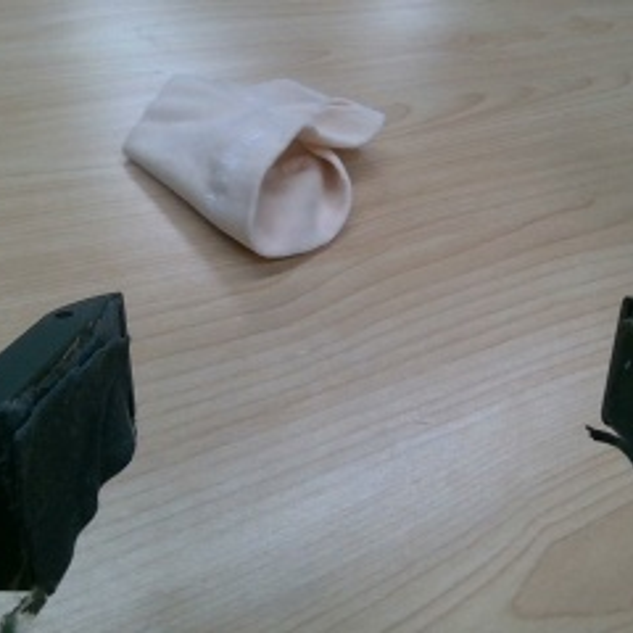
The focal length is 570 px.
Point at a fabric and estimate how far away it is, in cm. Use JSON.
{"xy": [236, 143], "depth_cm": 21.8}
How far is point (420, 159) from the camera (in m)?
0.28
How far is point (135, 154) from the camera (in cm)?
24.2
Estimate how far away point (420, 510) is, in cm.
16.6
